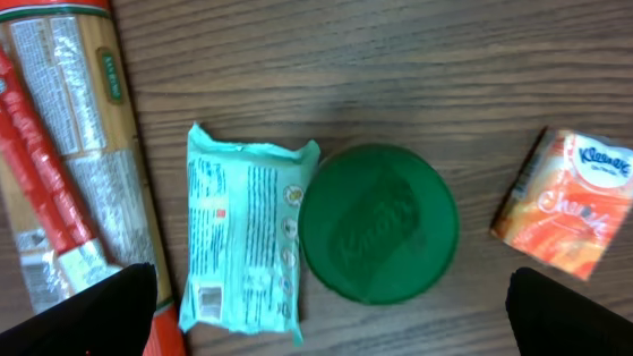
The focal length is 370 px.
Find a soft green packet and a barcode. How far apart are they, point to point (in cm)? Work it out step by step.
Soft green packet: at (248, 178), depth ~ 20.6 cm
Barcode: at (210, 293), depth ~ 21.7 cm
Offset in the image plane ~ 7.3 cm
Depth offset = 21.7 - 20.6 = 1.1 cm
Total distance = sqrt(offset in the image plane**2 + depth offset**2) = sqrt(7.3**2 + 1.1**2) = 7.4 cm
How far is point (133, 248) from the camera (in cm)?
21.3
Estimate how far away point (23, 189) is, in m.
0.20
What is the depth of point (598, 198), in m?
0.20
